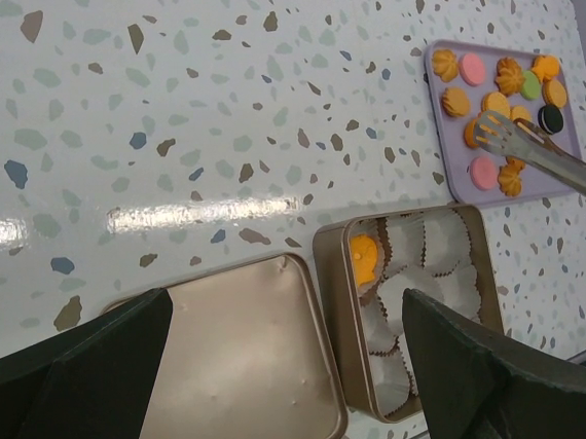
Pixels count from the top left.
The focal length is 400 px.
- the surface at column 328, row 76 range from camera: 43.3 cm
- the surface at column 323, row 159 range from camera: 41.4 cm
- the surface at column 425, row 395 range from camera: 11.7 cm
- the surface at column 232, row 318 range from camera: 34.6 cm
